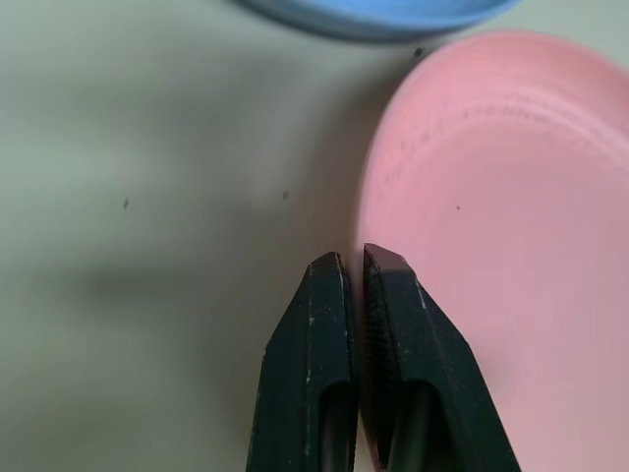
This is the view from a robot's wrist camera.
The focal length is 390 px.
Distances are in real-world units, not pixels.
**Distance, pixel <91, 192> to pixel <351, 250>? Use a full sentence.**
From pixel <91, 192> to pixel <351, 250> it is 0.078 meters.

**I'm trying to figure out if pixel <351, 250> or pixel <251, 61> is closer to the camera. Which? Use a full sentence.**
Of pixel <351, 250> and pixel <251, 61>, the shallower in depth is pixel <351, 250>.

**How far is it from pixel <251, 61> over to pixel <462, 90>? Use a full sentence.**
Measured in 3D, the distance from pixel <251, 61> to pixel <462, 90> is 0.078 meters.

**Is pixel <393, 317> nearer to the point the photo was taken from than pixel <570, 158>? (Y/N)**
Y

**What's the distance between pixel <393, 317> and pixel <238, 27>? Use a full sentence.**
The distance separating pixel <393, 317> and pixel <238, 27> is roughly 0.125 meters.

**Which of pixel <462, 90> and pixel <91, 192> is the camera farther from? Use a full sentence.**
From the camera's viewpoint, the farther of pixel <462, 90> and pixel <91, 192> is pixel <462, 90>.

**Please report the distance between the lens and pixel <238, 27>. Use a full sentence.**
The photo places pixel <238, 27> at a depth of 0.142 meters.

